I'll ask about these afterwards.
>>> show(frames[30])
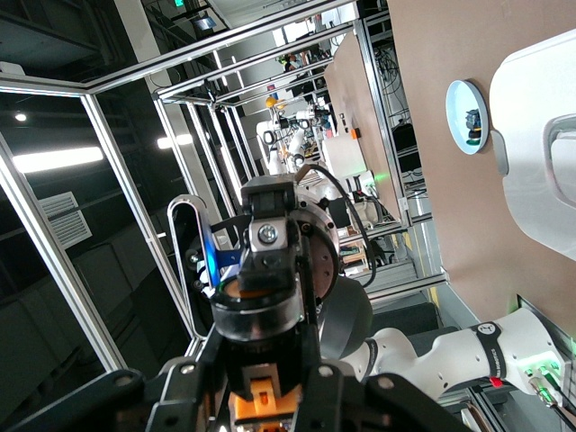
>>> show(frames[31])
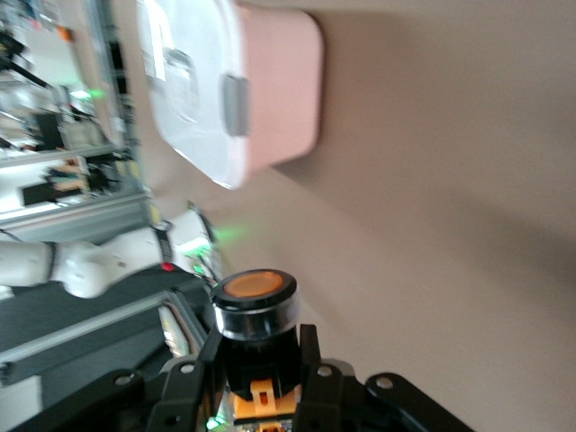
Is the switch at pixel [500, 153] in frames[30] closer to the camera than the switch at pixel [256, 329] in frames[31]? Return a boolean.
False
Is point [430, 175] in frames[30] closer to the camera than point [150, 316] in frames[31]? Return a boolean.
True
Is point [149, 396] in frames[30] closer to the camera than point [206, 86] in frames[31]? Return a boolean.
True
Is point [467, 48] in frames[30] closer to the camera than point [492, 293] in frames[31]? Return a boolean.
False
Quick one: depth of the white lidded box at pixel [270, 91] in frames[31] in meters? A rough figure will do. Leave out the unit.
0.42
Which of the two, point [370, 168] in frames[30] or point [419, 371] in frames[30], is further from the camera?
point [370, 168] in frames[30]
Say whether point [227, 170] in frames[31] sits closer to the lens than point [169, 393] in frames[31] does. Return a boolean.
False
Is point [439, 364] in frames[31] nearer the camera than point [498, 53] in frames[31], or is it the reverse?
point [498, 53] in frames[31]
